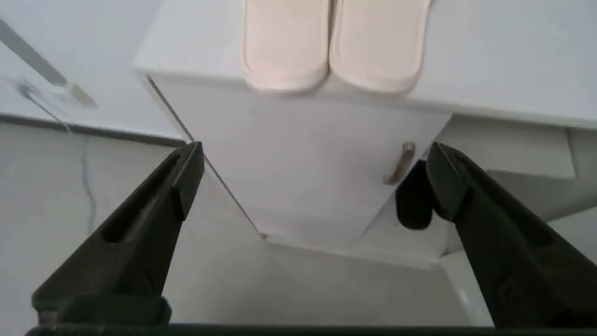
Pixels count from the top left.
<question>Depth-wise, point (x=357, y=318) or point (x=81, y=199): which comes first?
1) point (x=81, y=199) 2) point (x=357, y=318)</question>
<answer>2)</answer>
<question>Measure point (x=81, y=199) to point (x=357, y=318), straight line.
1) 999 millimeters 2) 2097 millimeters 3) 475 millimeters</question>
<answer>1)</answer>
<question>Taking depth into account, what's the distance between point (x=550, y=100) and point (x=82, y=193)?
1) 1267 millimeters 2) 465 millimeters 3) 767 millimeters 4) 281 millimeters</question>
<answer>1)</answer>
<question>how far away is point (x=550, y=100) from the camera in this shot
1) 560 millimeters 2) 116 millimeters 3) 1227 millimeters 4) 255 millimeters</question>
<answer>4)</answer>
<question>depth from camera for point (x=75, y=184)
1) 1736 millimeters 2) 1072 millimeters 3) 662 millimeters</question>
<answer>2)</answer>
<question>So how far away from us is point (x=82, y=193) in this picture?
1) 575 millimeters 2) 1063 millimeters 3) 311 millimeters</question>
<answer>2)</answer>
<question>what depth is point (x=69, y=189) at
1) 674 millimeters 2) 1696 millimeters 3) 2692 millimeters 4) 1069 millimeters</question>
<answer>4)</answer>
